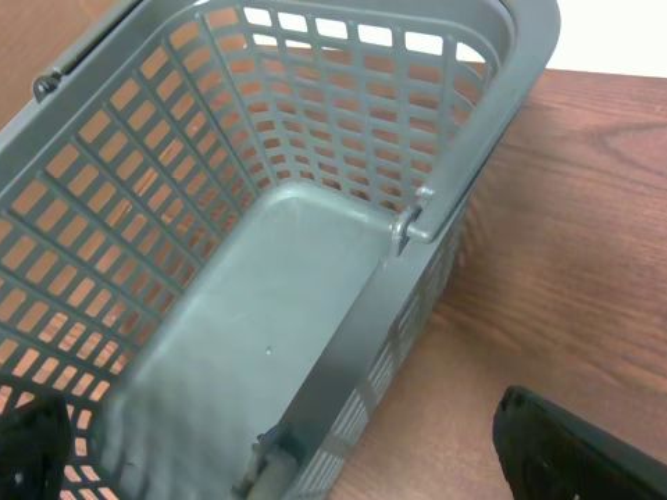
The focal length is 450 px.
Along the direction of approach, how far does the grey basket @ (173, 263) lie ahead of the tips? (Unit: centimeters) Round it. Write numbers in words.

thirty-four centimetres

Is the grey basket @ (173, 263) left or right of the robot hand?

left

